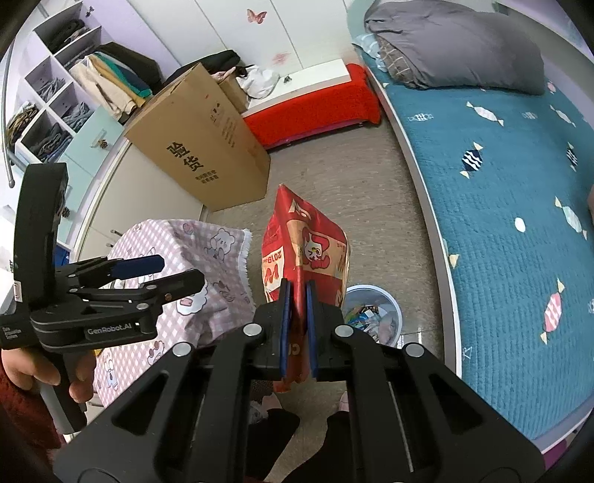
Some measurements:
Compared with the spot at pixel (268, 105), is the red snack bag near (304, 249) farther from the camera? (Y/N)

N.

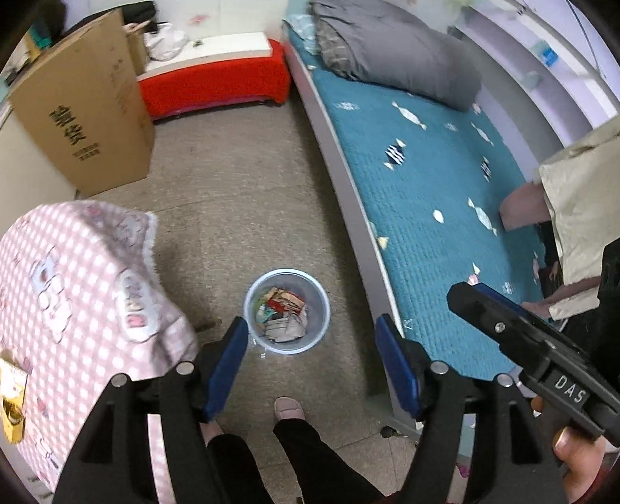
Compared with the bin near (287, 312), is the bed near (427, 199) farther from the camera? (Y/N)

N.

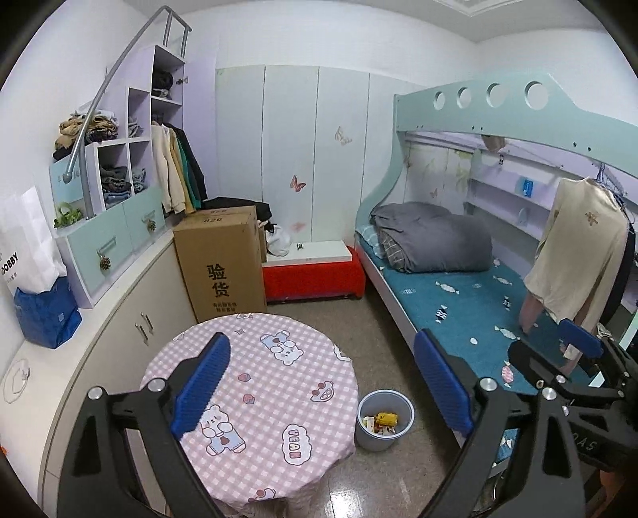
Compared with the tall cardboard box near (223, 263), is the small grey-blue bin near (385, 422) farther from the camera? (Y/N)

N.

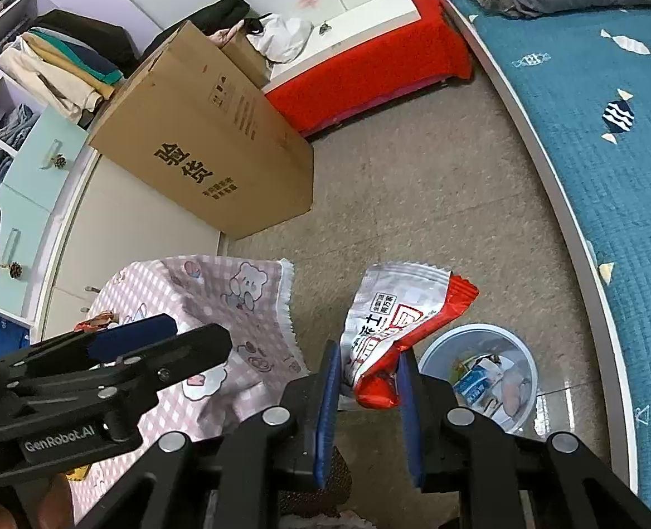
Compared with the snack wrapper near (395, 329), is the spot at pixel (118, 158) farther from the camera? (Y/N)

Y.

